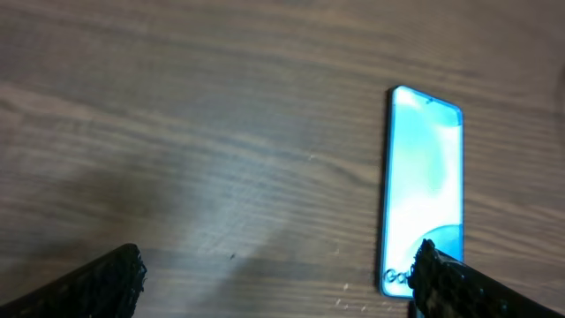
the phone at (422,191) L/R = Right
fingertip plane to the phone at (422,191) = 11.2 centimeters
